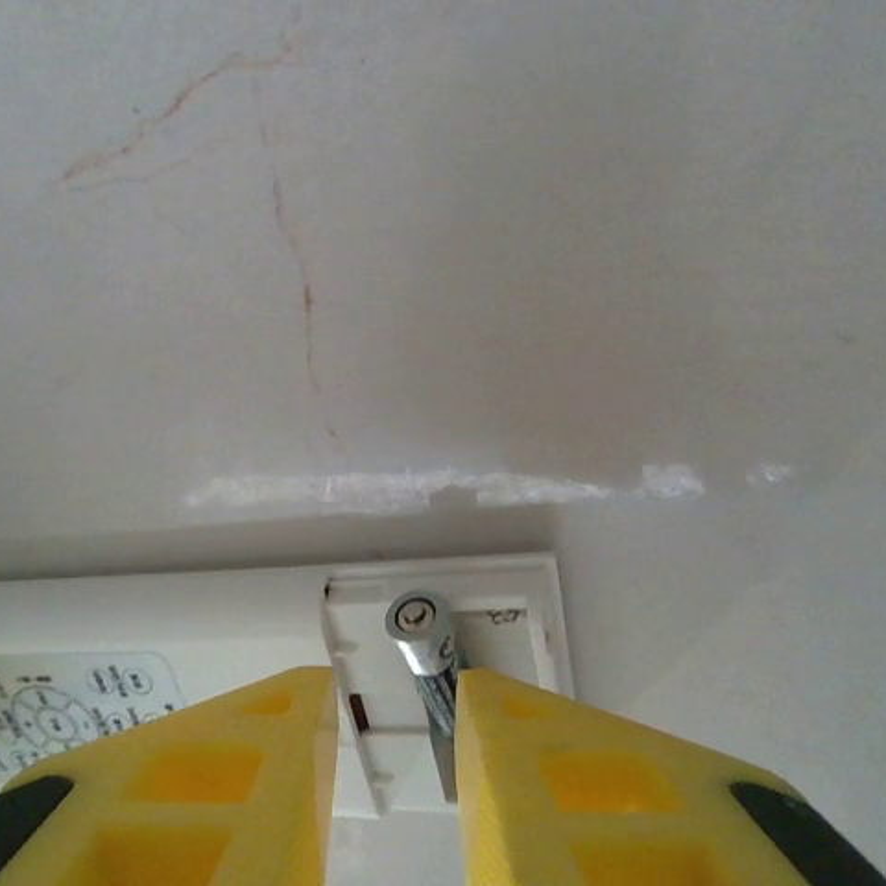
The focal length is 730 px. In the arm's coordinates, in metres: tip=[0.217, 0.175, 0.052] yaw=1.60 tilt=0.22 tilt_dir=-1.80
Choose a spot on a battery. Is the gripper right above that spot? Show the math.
Battery: pixel (418, 619)
Where the gripper would land: (421, 620)
Gap right in the image ≈ 0.000 m
Gap up in the image ≈ 0.001 m
Image right, in the arm's axes = (cos(yaw), sin(yaw)) = (cos(1.60), sin(1.60)) = (-0.029, 1.000)
Image up, in the arm's axes = (-sin(yaw), cos(yaw)) = (-1.000, -0.029)
Move = gap right · image right + gap up · image up = 0.000 · (-0.029, 1.000) + 0.001 · (-1.000, -0.029) = (-0.001, 0.000) m
Target = tip + move = (0.217, 0.175) + (-0.001, 0.000) = (0.216, 0.175) m
Length of the move = √((-0.001)² + 0.000²) = 0.001 m
Lined up (within 0.02 m)? 0.001 < 0.02, so yes
